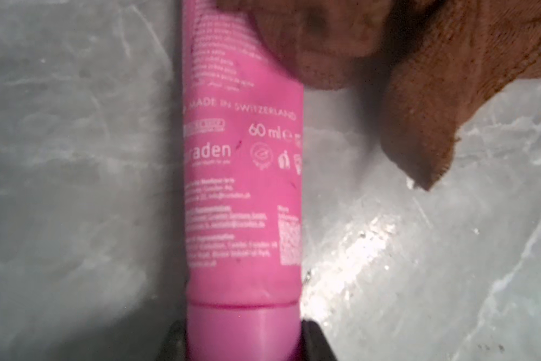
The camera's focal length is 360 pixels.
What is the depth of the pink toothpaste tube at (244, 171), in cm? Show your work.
True size ≈ 3.1 cm
Endpoints: (184, 172), (301, 171)
Size in the image = √((301 − 184)² + (172 − 171)²) = 117 px
Depth = focal length × true size ÷ size in the image = 360 × 3.1 ÷ 117 = 9.5 cm
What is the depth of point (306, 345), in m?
0.09
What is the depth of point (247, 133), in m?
0.09
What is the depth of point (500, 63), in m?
0.13
